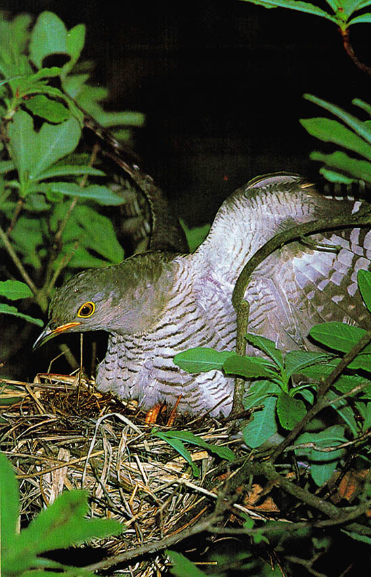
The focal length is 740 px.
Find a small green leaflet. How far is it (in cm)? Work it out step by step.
Location: (198, 443)
Opposite edges: (155, 431), (234, 455)
Size in the image = √((234 - 155)² + (455 - 431)²) = 83 px
Physical size ≈ 4.5 cm
Distance from the camera = focal length × physical size / size in the image = 740 × 4.5 / 83 = 40.1 cm
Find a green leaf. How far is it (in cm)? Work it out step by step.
Location: (57, 529)
Opposite edges: (5, 559), (113, 520)
Size in the image = √((113 - 5)² + (559 - 520)²) = 115 px
Physical size ≈ 4.3 cm
Distance from the camera = focal length × physical size / size in the image = 740 × 4.3 / 115 = 27.7 cm
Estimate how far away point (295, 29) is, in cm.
46.6
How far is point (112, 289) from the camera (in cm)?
46.2
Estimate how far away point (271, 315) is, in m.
0.46
